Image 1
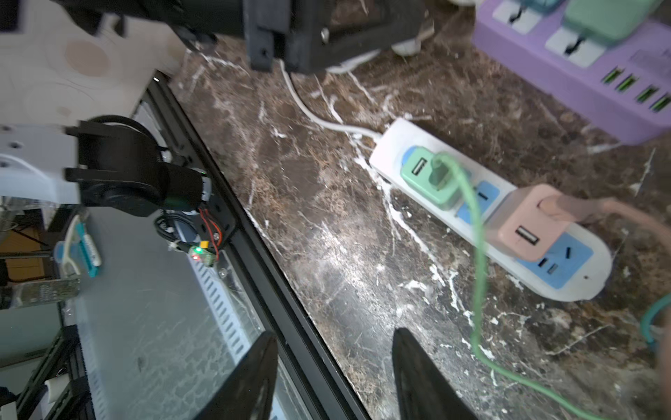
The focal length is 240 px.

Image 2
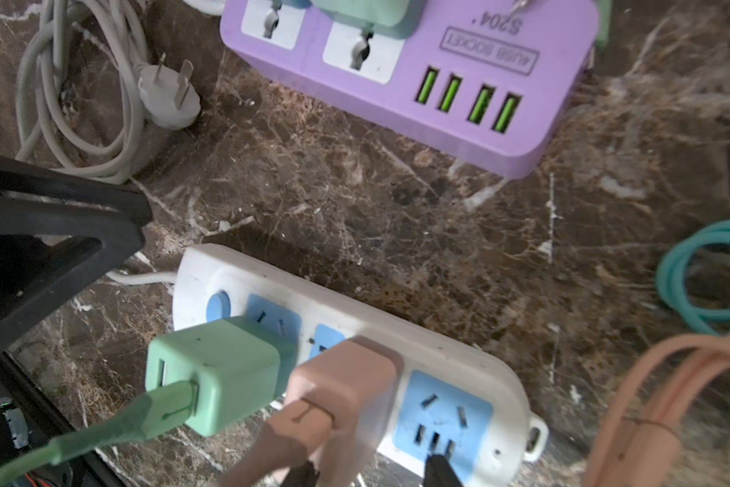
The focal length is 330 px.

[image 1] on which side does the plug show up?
Right
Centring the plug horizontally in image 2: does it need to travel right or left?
Right
